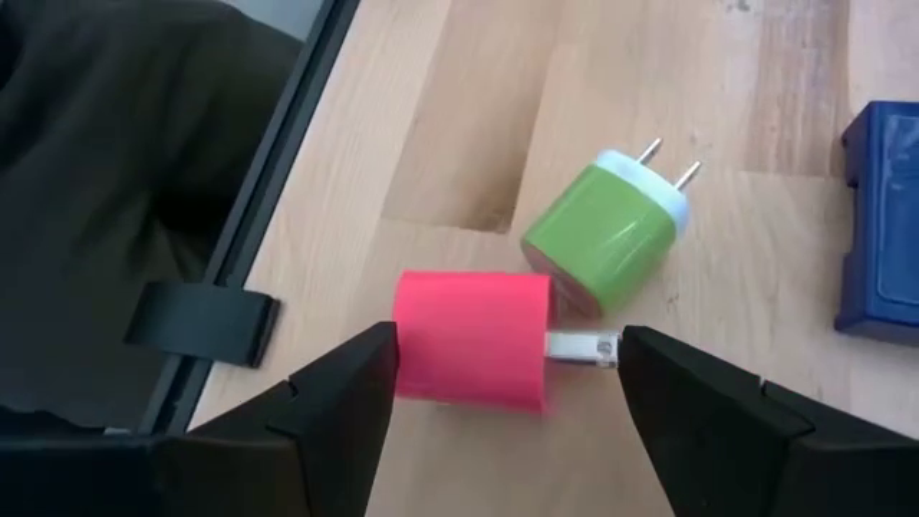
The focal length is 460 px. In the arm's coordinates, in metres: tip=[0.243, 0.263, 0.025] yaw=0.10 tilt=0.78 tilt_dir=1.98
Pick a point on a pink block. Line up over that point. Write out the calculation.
Pink block: at (474, 342)
Where the gripper would land: (507, 338)
Gap right in the picture ≈ -0.007 m
Gap up in the picture ≈ 0.000 m
Picture right, in the arm's axes = (cos(yaw), sin(yaw)) = (cos(0.10), sin(0.10)) = (0.995, 0.100)
Picture up, in the arm's axes = (-sin(yaw), cos(yaw)) = (-0.100, 0.995)
Move = gap right * picture right + gap up * picture up = -0.007 * (0.995, 0.100) + 0.000 * (-0.100, 0.995) = (-0.007, -0.001) m
New position = tip + move = (0.243, 0.263) + (-0.007, -0.001) = (0.236, 0.262) m
Length of the move = sqrt((-0.007)^2 + (-0.001)^2) = 0.007 m
Lined up before moving (within 0.02 m)? 0.007 < 0.02, so yes
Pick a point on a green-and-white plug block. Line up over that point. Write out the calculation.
Green-and-white plug block: at (603, 229)
Where the gripper would land: (507, 338)
Gap right in the picture ≈ 0.025 m
Gap up in the picture ≈ 0.025 m
Picture right, in the arm's axes = (cos(yaw), sin(yaw)) = (cos(0.10), sin(0.10)) = (0.995, 0.100)
Picture up, in the arm's axes = (-sin(yaw), cos(yaw)) = (-0.100, 0.995)
Move = gap right * picture right + gap up * picture up = 0.025 * (0.995, 0.100) + 0.025 * (-0.100, 0.995) = (0.022, 0.027) m
New position = tip + move = (0.243, 0.263) + (0.022, 0.027) = (0.265, 0.290) m
Length of the move = sqrt(0.022^2 + 0.027^2) = 0.035 m
Lined up before moving (within 0.02 m)? 0.035 >= 0.02, so no
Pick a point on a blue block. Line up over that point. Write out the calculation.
Blue block: at (878, 216)
Where the gripper would land: (507, 338)
Gap right in the picture ≈ 0.087 m
Gap up in the picture ≈ 0.027 m
Picture right, in the arm's axes = (cos(yaw), sin(yaw)) = (cos(0.10), sin(0.10)) = (0.995, 0.100)
Picture up, in the arm's axes = (-sin(yaw), cos(yaw)) = (-0.100, 0.995)
Move = gap right * picture right + gap up * picture up = 0.087 * (0.995, 0.100) + 0.027 * (-0.100, 0.995) = (0.084, 0.036) m
New position = tip + move = (0.243, 0.263) + (0.084, 0.036) = (0.327, 0.299) m
Length of the move = sqrt(0.084^2 + 0.036^2) = 0.091 m
Lined up before moving (within 0.02 m)? 0.091 >= 0.02, so no
